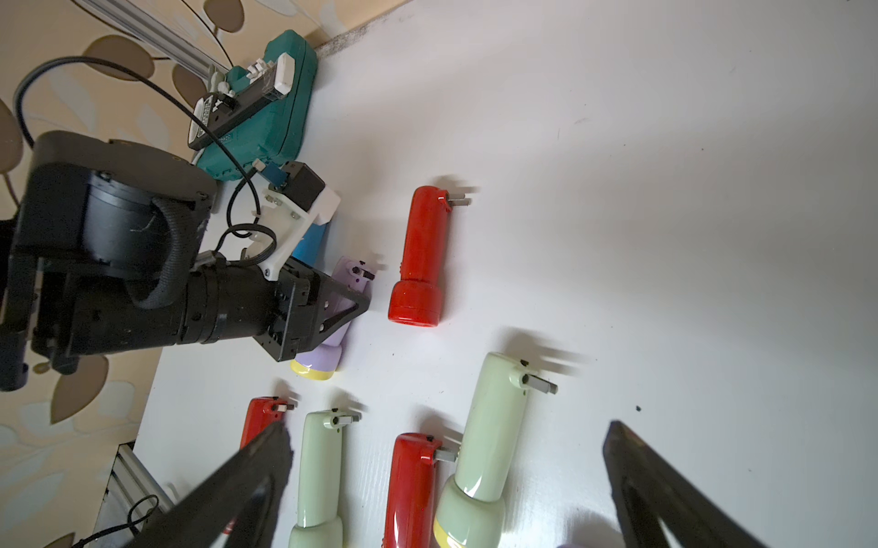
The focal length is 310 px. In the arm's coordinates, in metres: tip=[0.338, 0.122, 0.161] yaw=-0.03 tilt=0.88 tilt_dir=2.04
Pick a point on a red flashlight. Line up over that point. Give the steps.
Red flashlight: pixel (416, 297)
Where the gripper would land: (553, 400)
Gap right in the picture ≈ -0.099 m
Gap up in the picture ≈ 0.073 m
Picture right, in the arm's axes = (cos(yaw), sin(yaw)) = (cos(-0.03), sin(-0.03)) = (1.000, -0.030)
Picture up, in the arm's axes = (-sin(yaw), cos(yaw)) = (0.030, 1.000)
Move = gap right * picture right + gap up * picture up = -0.099 * (1.000, -0.030) + 0.073 * (0.030, 1.000) = (-0.097, 0.076) m
Goal = tip + move = (0.338, 0.122) + (-0.097, 0.076) = (0.241, 0.198) m
Length of the move = sqrt((-0.097)^2 + 0.076^2) = 0.123 m
Lined up to begin with (within 0.02 m)? 0.123 >= 0.02, so no
